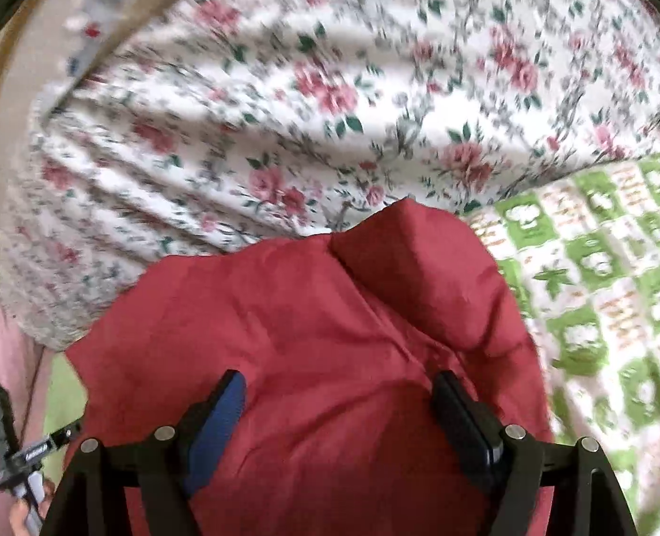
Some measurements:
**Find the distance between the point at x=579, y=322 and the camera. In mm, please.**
about 126 millimeters

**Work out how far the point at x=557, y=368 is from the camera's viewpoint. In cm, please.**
about 12.3 centimeters

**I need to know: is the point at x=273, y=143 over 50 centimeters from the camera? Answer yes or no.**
no

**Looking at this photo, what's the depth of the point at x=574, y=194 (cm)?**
about 16.2 centimeters

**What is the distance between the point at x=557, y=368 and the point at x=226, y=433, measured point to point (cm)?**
about 17.3 centimeters

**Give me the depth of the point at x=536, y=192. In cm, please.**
about 17.9 centimeters

